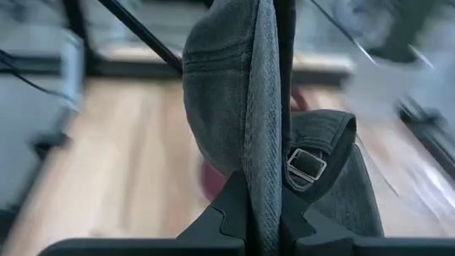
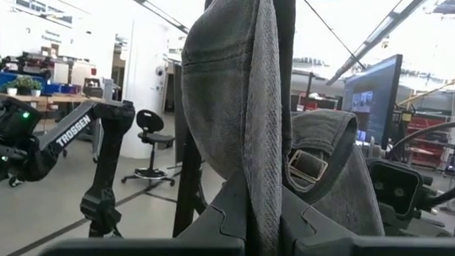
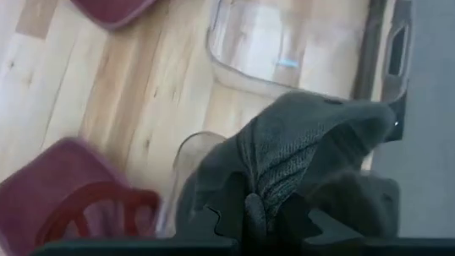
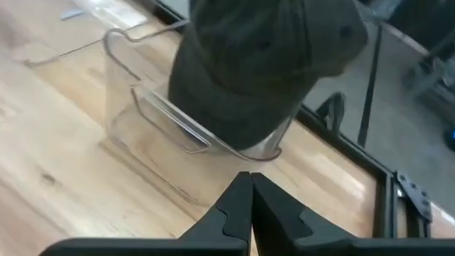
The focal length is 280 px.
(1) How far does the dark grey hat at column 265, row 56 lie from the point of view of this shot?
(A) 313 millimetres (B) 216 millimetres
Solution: (B)
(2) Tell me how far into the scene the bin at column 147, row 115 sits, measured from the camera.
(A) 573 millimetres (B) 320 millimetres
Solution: (B)
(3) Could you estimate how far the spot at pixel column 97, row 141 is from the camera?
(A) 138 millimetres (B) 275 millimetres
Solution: (B)
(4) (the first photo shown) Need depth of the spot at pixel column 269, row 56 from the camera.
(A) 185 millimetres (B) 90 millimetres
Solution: (B)
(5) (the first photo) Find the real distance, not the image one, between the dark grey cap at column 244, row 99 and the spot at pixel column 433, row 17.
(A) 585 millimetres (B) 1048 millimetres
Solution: (A)
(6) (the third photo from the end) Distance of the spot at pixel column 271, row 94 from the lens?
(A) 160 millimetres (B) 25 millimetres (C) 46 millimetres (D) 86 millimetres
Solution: (D)
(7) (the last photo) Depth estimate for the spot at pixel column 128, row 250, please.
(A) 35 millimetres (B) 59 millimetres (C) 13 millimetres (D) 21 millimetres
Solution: (A)
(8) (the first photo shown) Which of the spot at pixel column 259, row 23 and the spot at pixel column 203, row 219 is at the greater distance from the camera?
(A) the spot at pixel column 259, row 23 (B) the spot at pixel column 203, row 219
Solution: (A)
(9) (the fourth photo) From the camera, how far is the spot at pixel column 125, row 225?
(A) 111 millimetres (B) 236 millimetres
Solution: (B)
